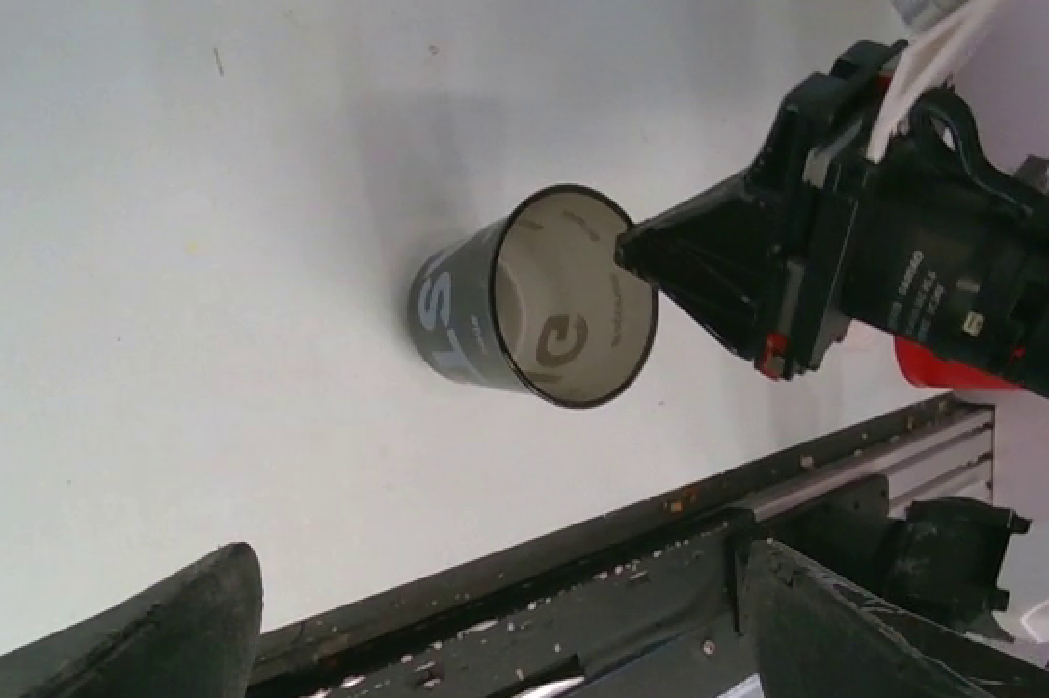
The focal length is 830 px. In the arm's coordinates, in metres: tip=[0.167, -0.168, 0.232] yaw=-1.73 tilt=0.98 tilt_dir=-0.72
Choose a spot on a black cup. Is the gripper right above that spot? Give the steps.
Black cup: pixel (531, 313)
Spot straight below the gripper: (152, 460)
Offset right in the image ≈ 0.170 m
Offset up in the image ≈ 0.062 m
Image right, in the arm's axes = (cos(yaw), sin(yaw)) = (cos(-1.73), sin(-1.73)) = (-0.159, -0.987)
Image up, in the arm's axes = (-sin(yaw), cos(yaw)) = (0.987, -0.159)
Move = offset right × image right + offset up × image up = 0.170 × (-0.159, -0.987) + 0.062 × (0.987, -0.159) = (0.034, -0.178) m
Target = tip + move = (0.167, -0.168) + (0.034, -0.178) = (0.201, -0.346) m
Length of the move = √(0.034² + (-0.178)²) = 0.181 m
Lined up (within 0.02 m)? 0.181 ≥ 0.02, so no
